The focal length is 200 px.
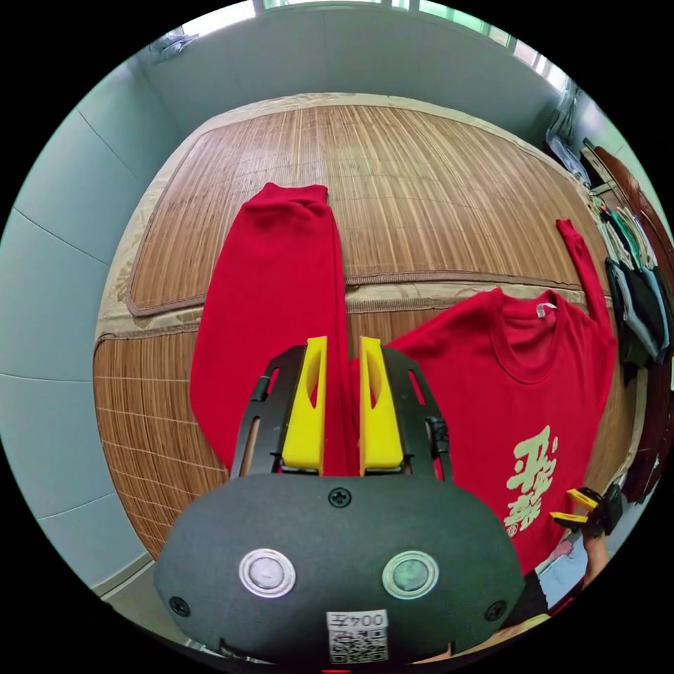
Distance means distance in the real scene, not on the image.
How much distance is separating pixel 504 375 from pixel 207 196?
543 millimetres

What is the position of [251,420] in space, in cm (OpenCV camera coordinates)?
(-3.6, 3.1, 7.3)

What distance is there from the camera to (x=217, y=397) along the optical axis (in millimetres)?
200

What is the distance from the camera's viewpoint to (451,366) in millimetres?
197

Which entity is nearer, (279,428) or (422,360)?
(279,428)

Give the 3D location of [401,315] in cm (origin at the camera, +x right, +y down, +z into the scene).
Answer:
(7.0, -3.2, 21.3)

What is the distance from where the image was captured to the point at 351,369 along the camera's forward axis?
20.0 cm

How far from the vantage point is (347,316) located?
0.705 feet

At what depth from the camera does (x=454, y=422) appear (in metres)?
0.191

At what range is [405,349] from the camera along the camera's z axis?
195mm

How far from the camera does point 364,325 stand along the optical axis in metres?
0.213

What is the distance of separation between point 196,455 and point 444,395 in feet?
1.035

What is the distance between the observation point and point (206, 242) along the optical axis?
9.19 inches

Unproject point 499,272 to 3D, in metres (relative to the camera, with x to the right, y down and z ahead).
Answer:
(0.234, -0.104, 0.222)

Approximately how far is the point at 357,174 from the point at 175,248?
1.049 feet

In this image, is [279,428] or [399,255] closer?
[279,428]

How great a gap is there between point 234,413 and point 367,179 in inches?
14.90

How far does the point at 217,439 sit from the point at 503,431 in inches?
14.06

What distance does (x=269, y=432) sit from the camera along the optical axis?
0.069 m

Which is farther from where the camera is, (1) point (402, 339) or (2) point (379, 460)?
(1) point (402, 339)

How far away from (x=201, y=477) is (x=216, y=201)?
43.0 cm
